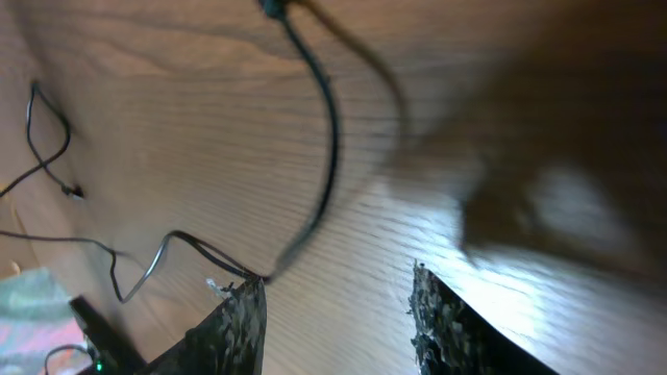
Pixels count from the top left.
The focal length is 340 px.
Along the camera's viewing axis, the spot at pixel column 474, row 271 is 10.3 cm out.
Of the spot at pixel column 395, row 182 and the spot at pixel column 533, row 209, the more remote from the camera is the spot at pixel column 395, row 182.
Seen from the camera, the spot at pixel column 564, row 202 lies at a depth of 8.2 cm.
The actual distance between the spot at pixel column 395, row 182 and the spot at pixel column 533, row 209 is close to 4.0 cm.
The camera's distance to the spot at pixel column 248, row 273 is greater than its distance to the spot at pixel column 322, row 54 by 7.9 cm.
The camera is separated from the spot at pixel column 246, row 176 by 16.2 cm.
